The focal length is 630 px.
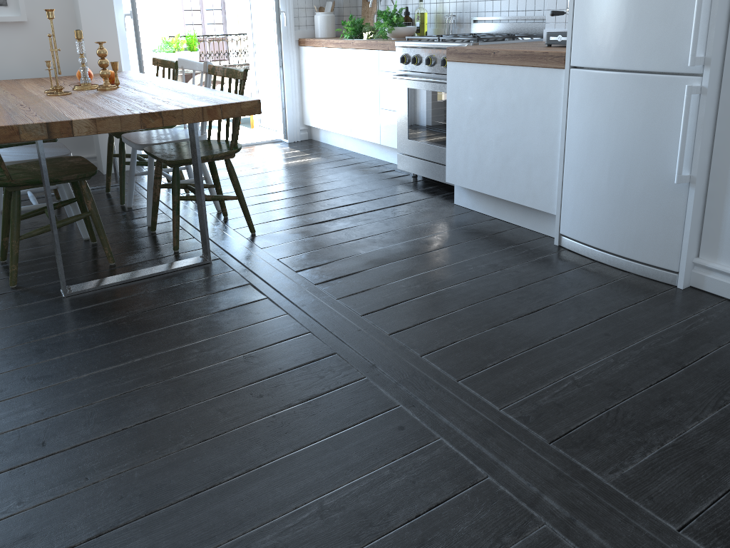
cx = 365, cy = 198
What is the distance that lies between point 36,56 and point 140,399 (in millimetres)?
3344

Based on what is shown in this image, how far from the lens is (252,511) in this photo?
1.39 meters

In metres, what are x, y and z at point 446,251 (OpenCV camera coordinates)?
(0.37, 0.24, 2.88)

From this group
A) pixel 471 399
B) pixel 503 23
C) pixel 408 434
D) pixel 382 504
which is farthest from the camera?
pixel 503 23

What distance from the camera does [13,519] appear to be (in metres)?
1.39

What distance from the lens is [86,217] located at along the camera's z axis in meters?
3.05

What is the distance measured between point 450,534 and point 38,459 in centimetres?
104

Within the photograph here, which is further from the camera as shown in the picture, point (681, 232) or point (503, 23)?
point (503, 23)

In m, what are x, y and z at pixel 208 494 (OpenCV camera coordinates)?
(-0.36, 0.68, 1.45)

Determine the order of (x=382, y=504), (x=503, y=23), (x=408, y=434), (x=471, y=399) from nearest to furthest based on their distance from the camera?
(x=382, y=504) → (x=408, y=434) → (x=471, y=399) → (x=503, y=23)

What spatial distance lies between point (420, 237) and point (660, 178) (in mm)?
1123

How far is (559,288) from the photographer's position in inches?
97.1

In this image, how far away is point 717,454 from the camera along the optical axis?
5.02 feet

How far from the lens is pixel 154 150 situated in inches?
122

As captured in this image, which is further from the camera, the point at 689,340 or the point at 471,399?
the point at 689,340

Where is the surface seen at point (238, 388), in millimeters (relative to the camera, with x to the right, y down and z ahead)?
(-376, 562, 1864)

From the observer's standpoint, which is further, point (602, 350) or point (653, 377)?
point (602, 350)

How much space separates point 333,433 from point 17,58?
12.4ft

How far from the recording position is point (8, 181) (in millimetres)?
2550

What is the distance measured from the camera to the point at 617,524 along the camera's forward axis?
4.35 feet

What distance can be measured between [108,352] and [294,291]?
28.3 inches

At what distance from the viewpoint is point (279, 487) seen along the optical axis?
146 centimetres

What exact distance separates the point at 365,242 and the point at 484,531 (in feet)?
5.89
